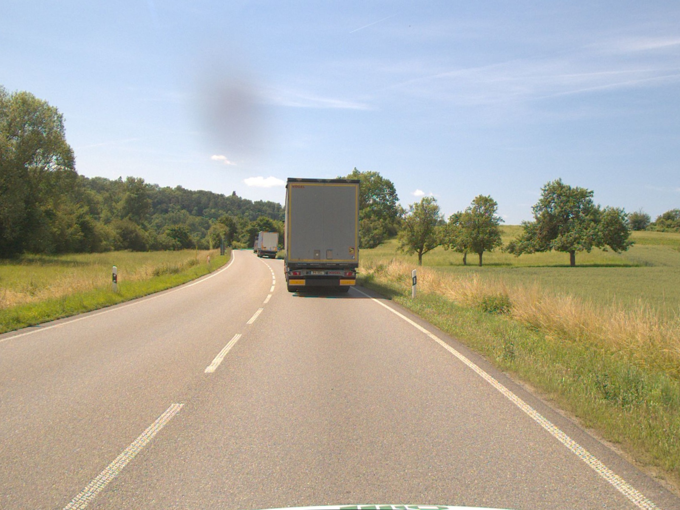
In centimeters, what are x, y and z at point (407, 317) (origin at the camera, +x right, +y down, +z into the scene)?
(164, 144, 1650)

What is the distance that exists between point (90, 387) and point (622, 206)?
5586cm

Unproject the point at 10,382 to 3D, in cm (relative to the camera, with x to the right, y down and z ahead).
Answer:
(-380, 140, 803)

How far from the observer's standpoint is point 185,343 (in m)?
11.5

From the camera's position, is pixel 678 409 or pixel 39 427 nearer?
pixel 39 427

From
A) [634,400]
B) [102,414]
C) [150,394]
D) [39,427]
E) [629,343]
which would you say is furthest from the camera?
[629,343]

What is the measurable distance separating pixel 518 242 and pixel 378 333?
47759 millimetres

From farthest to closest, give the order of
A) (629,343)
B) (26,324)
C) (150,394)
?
(26,324) → (629,343) → (150,394)

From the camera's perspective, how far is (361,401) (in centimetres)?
714

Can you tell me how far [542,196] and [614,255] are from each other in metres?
15.4

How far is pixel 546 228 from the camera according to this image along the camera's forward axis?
194 ft

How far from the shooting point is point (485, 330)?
44.3ft

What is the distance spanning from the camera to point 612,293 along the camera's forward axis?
2892 centimetres

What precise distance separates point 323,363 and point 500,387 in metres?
2.67

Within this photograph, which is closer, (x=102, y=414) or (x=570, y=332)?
(x=102, y=414)

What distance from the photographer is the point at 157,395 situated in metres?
7.41

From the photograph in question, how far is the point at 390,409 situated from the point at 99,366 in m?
4.48

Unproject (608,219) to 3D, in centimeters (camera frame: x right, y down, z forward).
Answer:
(2226, -284, 5637)

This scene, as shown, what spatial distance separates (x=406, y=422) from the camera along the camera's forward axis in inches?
248

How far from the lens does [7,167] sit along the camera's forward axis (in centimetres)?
6264

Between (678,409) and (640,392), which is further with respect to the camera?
(640,392)

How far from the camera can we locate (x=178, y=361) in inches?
378

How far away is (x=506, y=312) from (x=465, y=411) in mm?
10061
